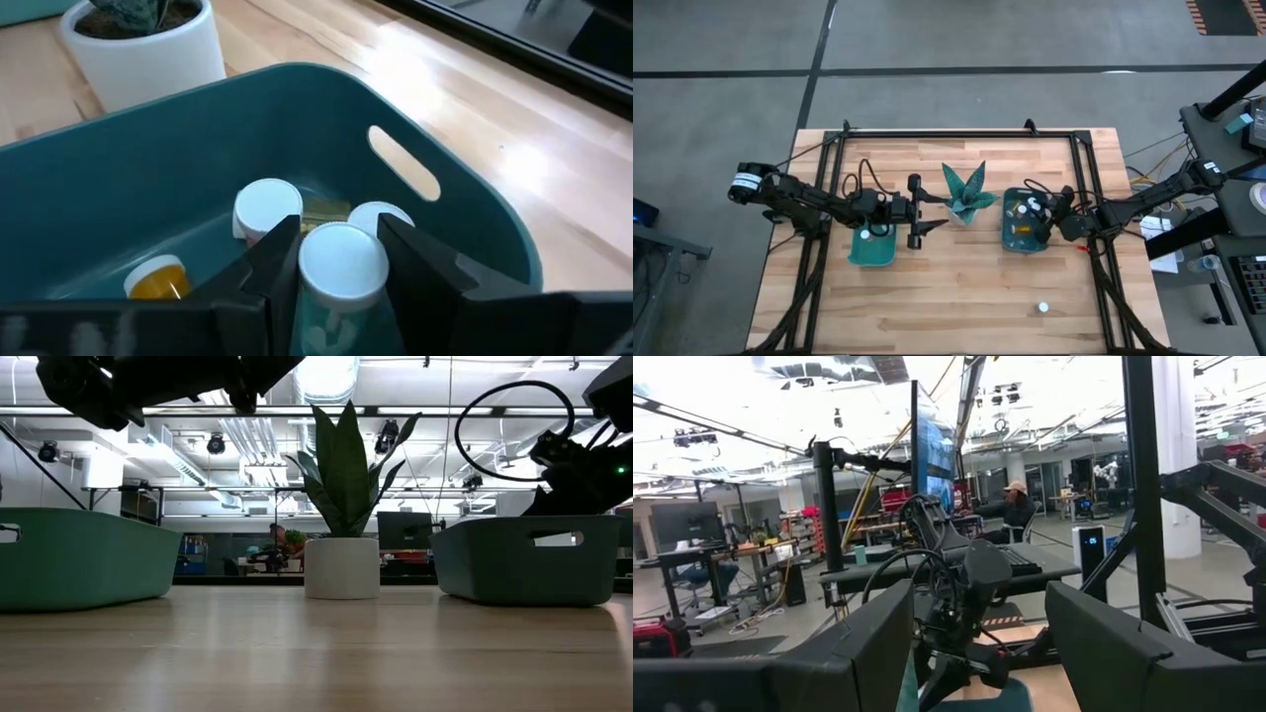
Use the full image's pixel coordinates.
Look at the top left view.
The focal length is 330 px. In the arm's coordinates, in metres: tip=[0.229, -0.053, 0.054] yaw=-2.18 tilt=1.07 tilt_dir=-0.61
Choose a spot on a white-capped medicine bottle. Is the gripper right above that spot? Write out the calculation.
White-capped medicine bottle: pixel (343, 261)
Going straight down, the gripper lands at: (345, 230)
Offset right in the picture ≈ -0.003 m
Offset up in the picture ≈ -0.018 m
Picture right, in the arm's axes = (cos(yaw), sin(yaw)) = (cos(-2.18), sin(-2.18)) = (-0.572, -0.820)
Picture up, in the arm's axes = (-sin(yaw), cos(yaw)) = (0.820, -0.572)
Move = offset right · picture right + offset up · picture up = -0.003 · (-0.572, -0.820) + (-0.018) · (0.820, -0.572) = (-0.013, 0.013) m
Goal = tip + move = (0.229, -0.053) + (-0.013, 0.013) = (0.216, -0.040) m
Distance to move = √((-0.013)² + 0.013²) = 0.018 m
Lined up (within 0.02 m)? 0.018 < 0.02, so yes
